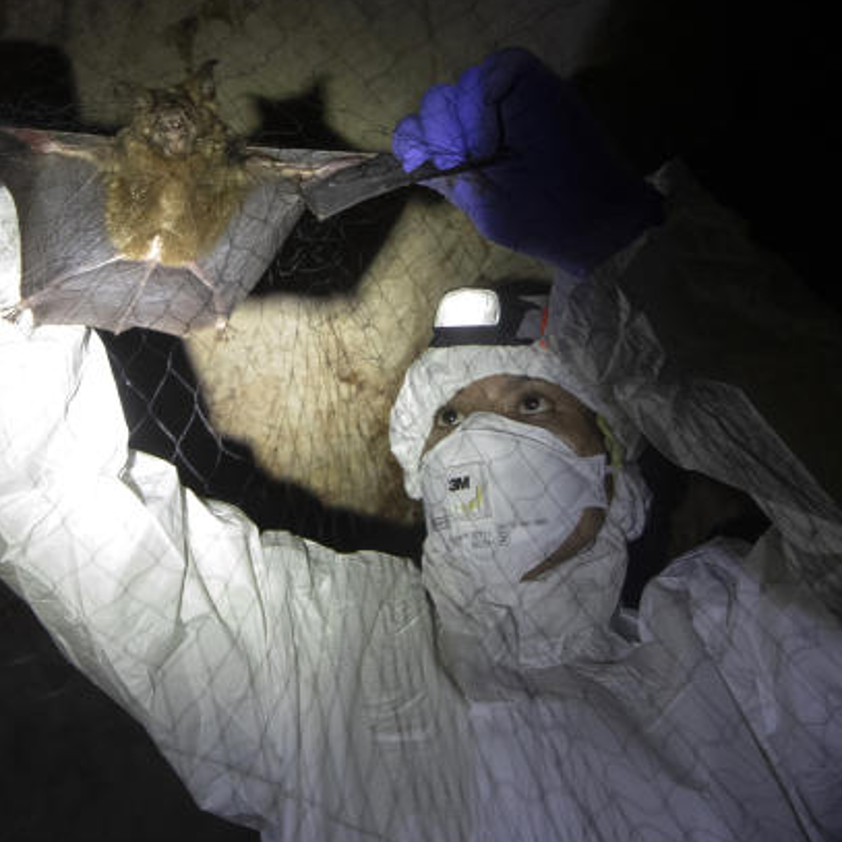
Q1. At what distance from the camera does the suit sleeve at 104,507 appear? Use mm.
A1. 575 mm

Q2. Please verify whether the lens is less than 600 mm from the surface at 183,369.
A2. no

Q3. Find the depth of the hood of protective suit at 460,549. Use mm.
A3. 691 mm

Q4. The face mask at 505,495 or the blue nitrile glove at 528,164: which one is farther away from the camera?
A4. the face mask

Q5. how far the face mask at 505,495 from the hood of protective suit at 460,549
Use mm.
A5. 56 mm

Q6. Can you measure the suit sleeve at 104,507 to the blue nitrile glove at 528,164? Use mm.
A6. 360 mm

